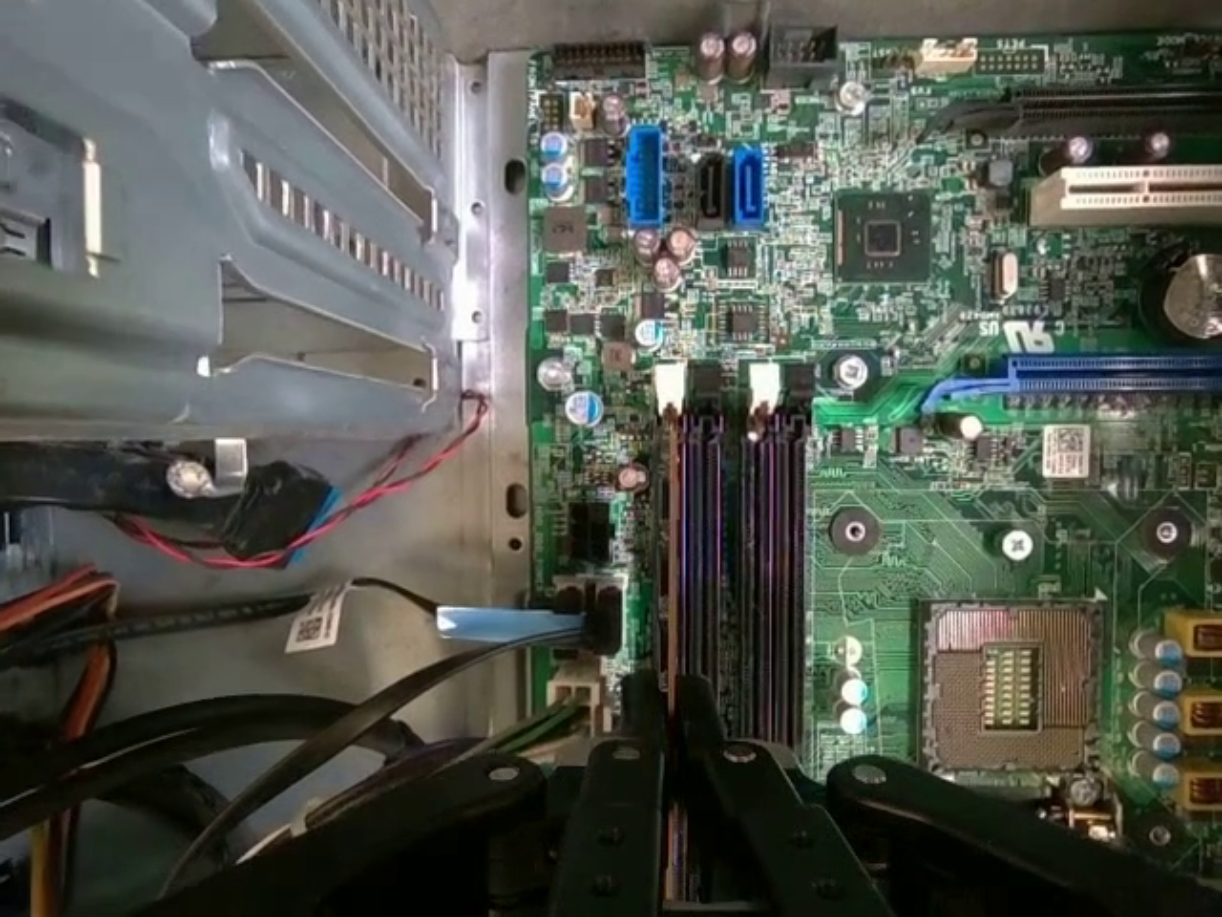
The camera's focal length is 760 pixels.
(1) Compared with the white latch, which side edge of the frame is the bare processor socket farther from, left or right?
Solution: left
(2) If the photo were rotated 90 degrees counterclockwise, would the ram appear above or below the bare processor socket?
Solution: below
